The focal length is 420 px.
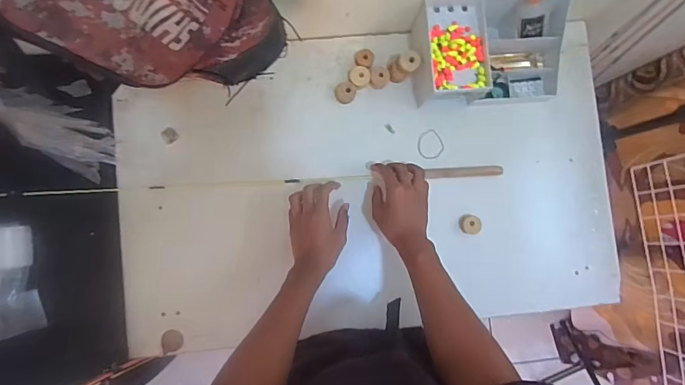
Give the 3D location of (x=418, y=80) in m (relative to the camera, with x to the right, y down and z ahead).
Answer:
(0.130, -0.191, 0.716)

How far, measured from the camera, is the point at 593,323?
1.29 metres

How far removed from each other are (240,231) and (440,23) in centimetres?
45.4

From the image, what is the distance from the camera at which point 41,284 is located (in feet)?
2.52

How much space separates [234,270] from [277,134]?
0.775 feet

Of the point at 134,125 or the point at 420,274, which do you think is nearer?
the point at 420,274

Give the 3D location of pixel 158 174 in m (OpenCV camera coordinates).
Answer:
(-0.297, -0.030, 0.679)

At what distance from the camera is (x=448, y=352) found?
45.3cm

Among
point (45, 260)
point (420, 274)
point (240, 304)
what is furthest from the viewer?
point (45, 260)

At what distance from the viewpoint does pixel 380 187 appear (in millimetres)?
645

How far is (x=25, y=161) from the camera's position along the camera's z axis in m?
0.68

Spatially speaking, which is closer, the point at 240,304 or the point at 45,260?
the point at 240,304

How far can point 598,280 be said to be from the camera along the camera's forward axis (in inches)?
27.65

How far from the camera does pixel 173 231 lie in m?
0.68

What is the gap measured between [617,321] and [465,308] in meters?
1.04

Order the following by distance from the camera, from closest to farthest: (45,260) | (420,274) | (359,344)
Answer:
1. (420,274)
2. (359,344)
3. (45,260)

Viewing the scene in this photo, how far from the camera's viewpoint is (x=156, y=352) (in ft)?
2.16

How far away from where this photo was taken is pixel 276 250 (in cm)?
67.8

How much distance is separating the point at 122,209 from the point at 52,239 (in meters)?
0.24

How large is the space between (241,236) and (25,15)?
1.485 ft

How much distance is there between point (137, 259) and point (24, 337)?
0.30 m

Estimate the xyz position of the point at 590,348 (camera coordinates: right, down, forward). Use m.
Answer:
(0.751, 0.473, 1.271)
